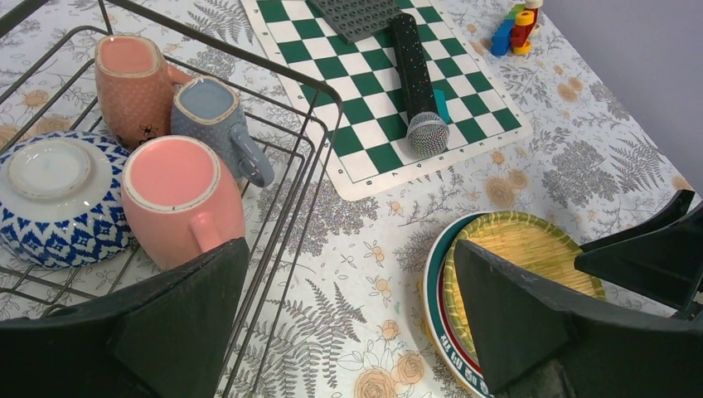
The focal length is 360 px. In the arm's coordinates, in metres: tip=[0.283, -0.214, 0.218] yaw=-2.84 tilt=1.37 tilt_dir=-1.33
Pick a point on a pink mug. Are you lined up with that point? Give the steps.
Pink mug: at (181, 199)
Spot straight below the gripper: (288, 326)
Gap right in the image ≈ -0.086 m
Gap up in the image ≈ 0.051 m
Image right, in the arm's axes = (cos(yaw), sin(yaw)) = (cos(-2.84), sin(-2.84)) = (-0.955, -0.297)
Image up, in the arm's axes = (-sin(yaw), cos(yaw)) = (0.297, -0.955)
Move = gap right × image right + gap up × image up = -0.086 × (-0.955, -0.297) + 0.051 × (0.297, -0.955) = (0.097, -0.023) m
New position = tip + move = (0.283, -0.214) + (0.097, -0.023) = (0.380, -0.237) m
Distance to move = √(0.097² + (-0.023)²) = 0.100 m
Lined up (within 0.02 m)? 0.100 ≥ 0.02, so no
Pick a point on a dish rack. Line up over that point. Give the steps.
Dish rack: at (306, 166)
Spot straight below the gripper: (288, 326)
Gap right in the image ≈ 0.003 m
Gap up in the image ≈ 0.169 m
Image right, in the arm's axes = (cos(yaw), sin(yaw)) = (cos(-2.84), sin(-2.84)) = (-0.955, -0.297)
Image up, in the arm's axes = (-sin(yaw), cos(yaw)) = (0.297, -0.955)
Move = gap right × image right + gap up × image up = 0.003 × (-0.955, -0.297) + 0.169 × (0.297, -0.955) = (0.047, -0.162) m
New position = tip + move = (0.283, -0.214) + (0.047, -0.162) = (0.330, -0.376) m
Distance to move = √(0.047² + (-0.162)²) = 0.169 m
Lined up before moving (within 0.02 m)? 0.169 ≥ 0.02, so no
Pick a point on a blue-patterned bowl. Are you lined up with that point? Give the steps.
Blue-patterned bowl: at (65, 228)
Spot straight below the gripper: (288, 326)
Gap right in the image ≈ -0.172 m
Gap up in the image ≈ 0.048 m
Image right, in the arm's axes = (cos(yaw), sin(yaw)) = (cos(-2.84), sin(-2.84)) = (-0.955, -0.297)
Image up, in the arm's axes = (-sin(yaw), cos(yaw)) = (0.297, -0.955)
Move = gap right × image right + gap up × image up = -0.172 × (-0.955, -0.297) + 0.048 × (0.297, -0.955) = (0.179, 0.005) m
New position = tip + move = (0.283, -0.214) + (0.179, 0.005) = (0.462, -0.209) m
Distance to move = √(0.179² + 0.005²) = 0.179 m
Lined up (within 0.02 m)? 0.179 ≥ 0.02, so no
